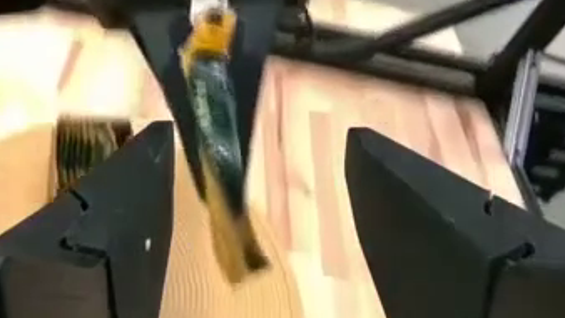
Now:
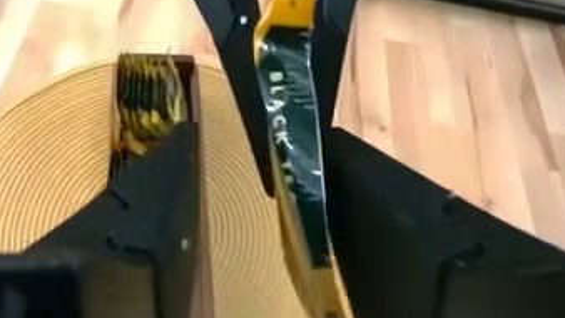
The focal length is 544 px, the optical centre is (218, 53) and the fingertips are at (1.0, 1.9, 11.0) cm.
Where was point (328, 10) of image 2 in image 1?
[247, 49]
